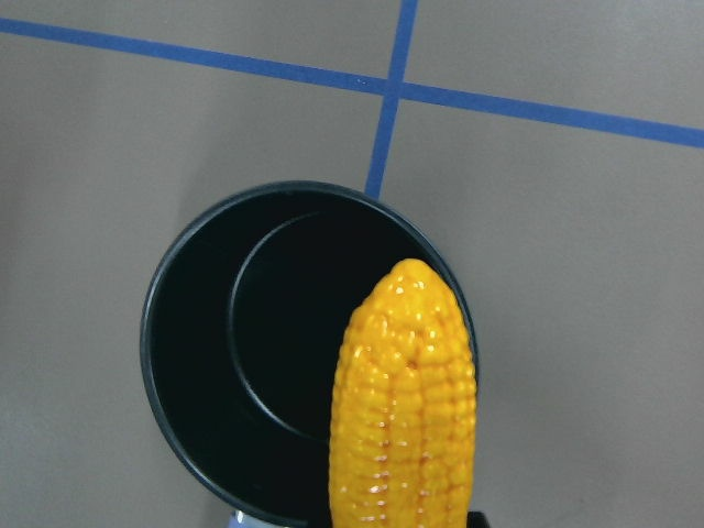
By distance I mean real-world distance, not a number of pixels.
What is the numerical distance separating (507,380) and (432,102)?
0.583ft

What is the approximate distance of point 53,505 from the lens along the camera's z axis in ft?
1.265

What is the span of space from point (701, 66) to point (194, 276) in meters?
0.310

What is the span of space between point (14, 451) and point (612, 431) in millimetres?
427

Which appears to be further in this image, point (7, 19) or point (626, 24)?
point (7, 19)

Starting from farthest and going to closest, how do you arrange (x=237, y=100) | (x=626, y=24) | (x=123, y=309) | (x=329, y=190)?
(x=123, y=309) → (x=237, y=100) → (x=626, y=24) → (x=329, y=190)

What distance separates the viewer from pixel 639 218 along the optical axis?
29.4cm

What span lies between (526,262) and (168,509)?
0.304 m

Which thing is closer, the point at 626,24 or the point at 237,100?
the point at 626,24

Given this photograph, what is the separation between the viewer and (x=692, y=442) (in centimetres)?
29.6

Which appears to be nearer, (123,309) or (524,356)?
(524,356)

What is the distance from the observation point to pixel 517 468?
12.46 inches

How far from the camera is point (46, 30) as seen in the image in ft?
1.187

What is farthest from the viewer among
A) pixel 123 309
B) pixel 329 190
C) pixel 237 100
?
pixel 123 309

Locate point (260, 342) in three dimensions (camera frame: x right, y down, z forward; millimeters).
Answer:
(-61, 54, 337)

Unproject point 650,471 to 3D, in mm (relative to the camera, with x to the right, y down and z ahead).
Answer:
(178, 125, 301)

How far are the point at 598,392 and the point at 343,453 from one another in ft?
0.710

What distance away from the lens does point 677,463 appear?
0.298 metres

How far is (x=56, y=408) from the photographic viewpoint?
379mm

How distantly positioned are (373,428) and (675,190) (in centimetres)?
24.5

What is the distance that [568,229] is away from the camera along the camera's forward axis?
0.302 m

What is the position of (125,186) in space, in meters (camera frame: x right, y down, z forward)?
(-0.159, -0.053, 0.357)

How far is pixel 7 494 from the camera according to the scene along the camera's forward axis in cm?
39.4
